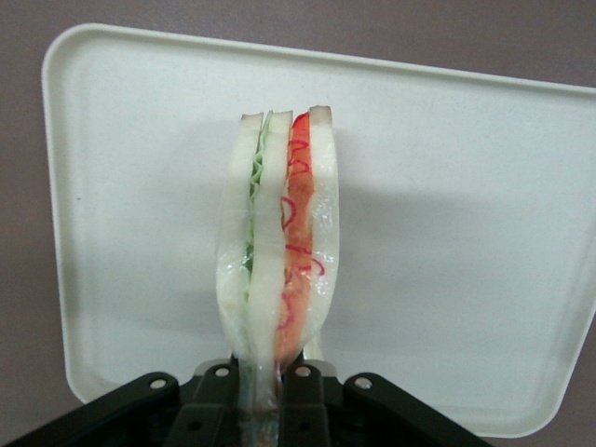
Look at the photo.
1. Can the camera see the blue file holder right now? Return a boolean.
False
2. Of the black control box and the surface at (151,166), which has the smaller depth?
Not visible.
